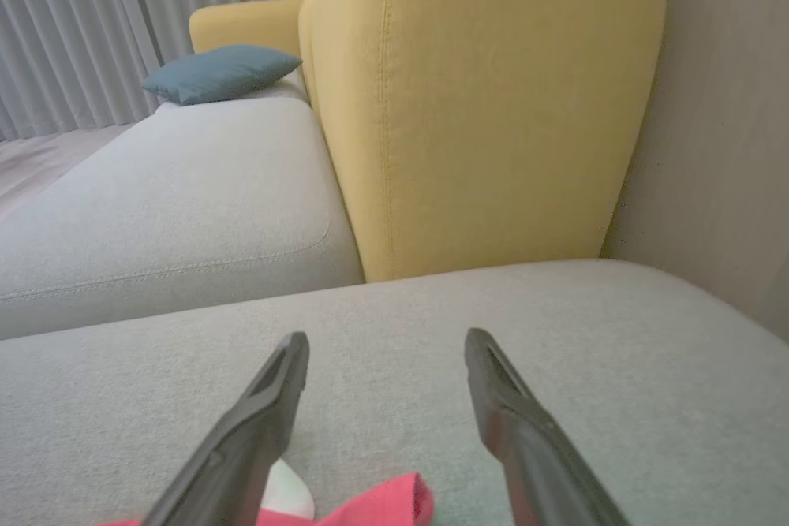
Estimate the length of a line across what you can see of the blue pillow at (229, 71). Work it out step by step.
Actual size ~ 52.7 cm
Opposite edges: (152, 92), (291, 56)
Apparent size = sqrt((291 - 152)**2 + (92 - 56)**2) = 144 px
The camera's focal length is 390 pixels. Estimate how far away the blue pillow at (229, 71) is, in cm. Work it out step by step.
Distance = focal length * actual size / apparent size = 390 * 52.7 / 144 = 142.7 cm
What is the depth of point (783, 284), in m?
0.33
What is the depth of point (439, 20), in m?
0.32
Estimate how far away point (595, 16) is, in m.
0.33
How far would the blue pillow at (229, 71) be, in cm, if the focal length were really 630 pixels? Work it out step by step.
Distance = focal length * actual size / apparent size = 630 * 52.7 / 144 = 230.6 cm
